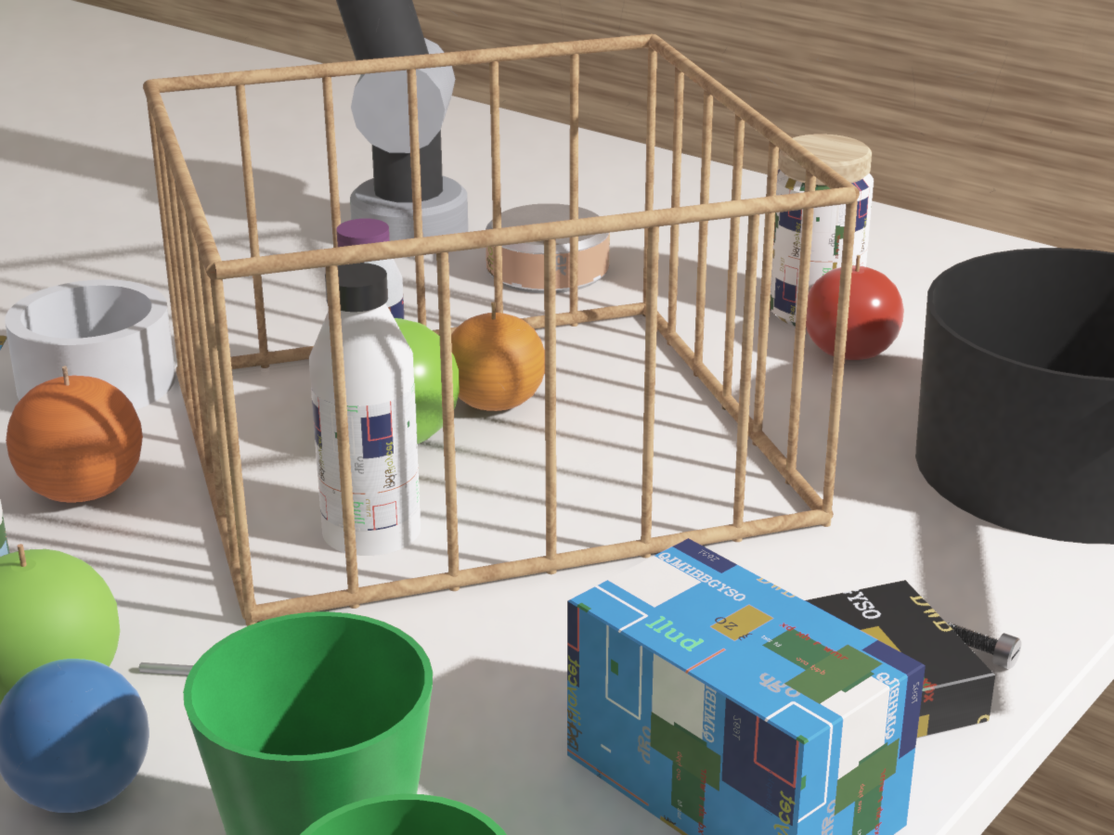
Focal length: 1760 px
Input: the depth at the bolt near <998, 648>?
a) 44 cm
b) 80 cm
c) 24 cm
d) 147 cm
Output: b
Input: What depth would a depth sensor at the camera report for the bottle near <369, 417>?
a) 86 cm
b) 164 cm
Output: a
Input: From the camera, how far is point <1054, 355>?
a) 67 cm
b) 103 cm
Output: b
